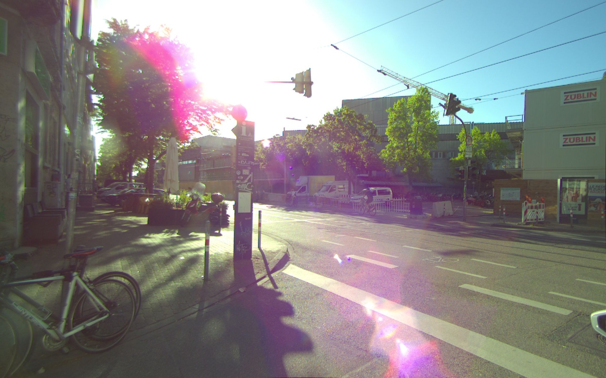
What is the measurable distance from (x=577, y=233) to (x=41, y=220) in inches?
686

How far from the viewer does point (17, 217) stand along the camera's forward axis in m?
6.02

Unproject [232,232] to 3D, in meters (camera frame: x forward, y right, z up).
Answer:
(6.39, -1.50, -0.81)

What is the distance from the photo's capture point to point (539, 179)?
21.0 m

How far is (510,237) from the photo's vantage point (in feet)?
35.5

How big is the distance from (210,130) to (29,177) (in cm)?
1703

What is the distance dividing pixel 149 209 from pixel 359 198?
17.7 m

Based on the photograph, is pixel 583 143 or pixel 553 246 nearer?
pixel 553 246

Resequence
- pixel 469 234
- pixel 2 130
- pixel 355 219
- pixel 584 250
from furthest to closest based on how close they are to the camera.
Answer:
pixel 355 219
pixel 469 234
pixel 584 250
pixel 2 130

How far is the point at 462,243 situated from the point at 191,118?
21.3 meters

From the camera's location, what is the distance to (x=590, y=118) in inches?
809

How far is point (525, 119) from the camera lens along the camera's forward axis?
22.7 m

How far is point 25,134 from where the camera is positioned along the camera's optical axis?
689 cm

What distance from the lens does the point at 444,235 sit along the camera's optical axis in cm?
1093

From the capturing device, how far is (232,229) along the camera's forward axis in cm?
639

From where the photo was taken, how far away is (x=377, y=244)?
8785mm

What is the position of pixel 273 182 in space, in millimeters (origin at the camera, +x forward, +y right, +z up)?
(46403, -4784, 1225)

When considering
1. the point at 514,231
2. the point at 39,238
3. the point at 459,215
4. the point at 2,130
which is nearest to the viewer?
the point at 2,130

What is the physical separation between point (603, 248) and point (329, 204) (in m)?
22.8

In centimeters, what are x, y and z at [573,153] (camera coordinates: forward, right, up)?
(2107, 1816, 245)

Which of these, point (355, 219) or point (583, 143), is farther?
point (583, 143)

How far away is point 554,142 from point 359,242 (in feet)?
67.7

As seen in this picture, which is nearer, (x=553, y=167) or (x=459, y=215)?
(x=459, y=215)
